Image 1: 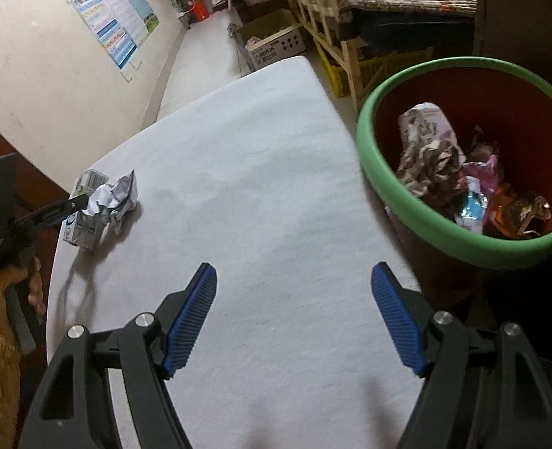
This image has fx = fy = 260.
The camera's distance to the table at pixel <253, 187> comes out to 256 millimeters.
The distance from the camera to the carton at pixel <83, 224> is 284 millimeters.
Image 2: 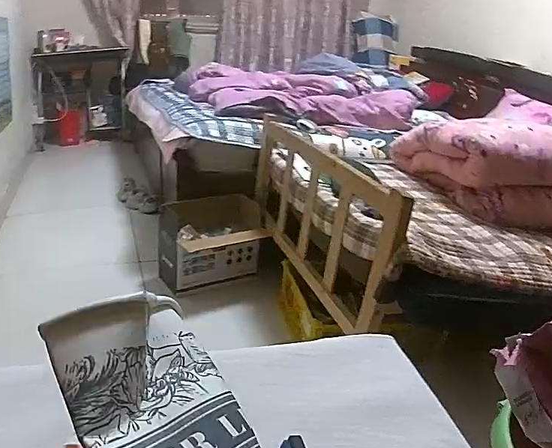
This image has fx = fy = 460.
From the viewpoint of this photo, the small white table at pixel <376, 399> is 448 millimeters away.
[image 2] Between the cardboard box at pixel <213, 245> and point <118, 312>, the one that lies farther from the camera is the cardboard box at pixel <213, 245>.
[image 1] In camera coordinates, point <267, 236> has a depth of 226 millimeters.
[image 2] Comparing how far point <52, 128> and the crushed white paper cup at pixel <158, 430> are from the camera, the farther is point <52, 128>.
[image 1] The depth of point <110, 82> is 1005 millimeters.
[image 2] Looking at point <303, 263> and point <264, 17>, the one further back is point <264, 17>.
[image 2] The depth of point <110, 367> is 95 millimeters.
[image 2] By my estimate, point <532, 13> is 2383 millimeters from the camera.
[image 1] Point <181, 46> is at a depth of 1987 millimeters.
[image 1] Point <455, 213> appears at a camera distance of 196 millimeters.
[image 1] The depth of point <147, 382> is 54 millimeters.
